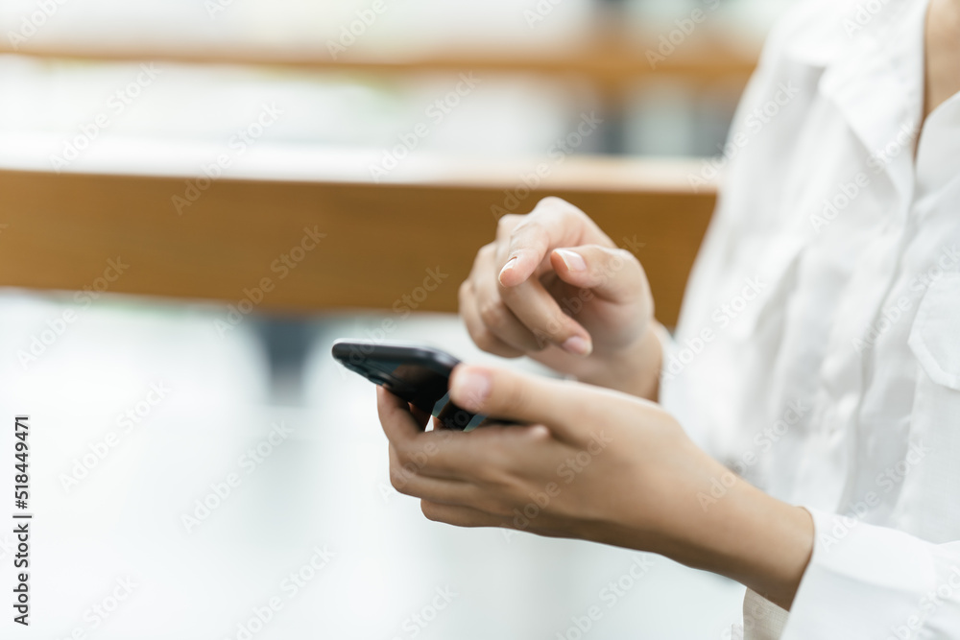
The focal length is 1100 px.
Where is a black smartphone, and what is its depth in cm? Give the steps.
Pixel: (410, 376)
Opposite edges: (339, 340), (485, 418)
Size in the image = sqrt((485 - 339)^2 + (418 - 340)^2) = 166 px
Actual size: about 7.6 cm
Depth = focal length * actual size / size in the image = 1100 * 7.6 / 166 = 50.4 cm
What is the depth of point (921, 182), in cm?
67.2
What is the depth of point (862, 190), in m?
0.722
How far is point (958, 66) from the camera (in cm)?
67.8
